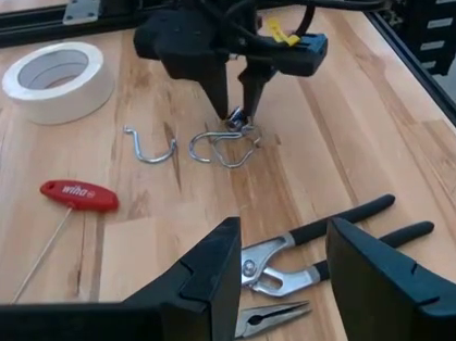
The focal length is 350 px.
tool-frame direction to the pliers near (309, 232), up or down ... down
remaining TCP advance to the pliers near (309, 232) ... 161 millimetres
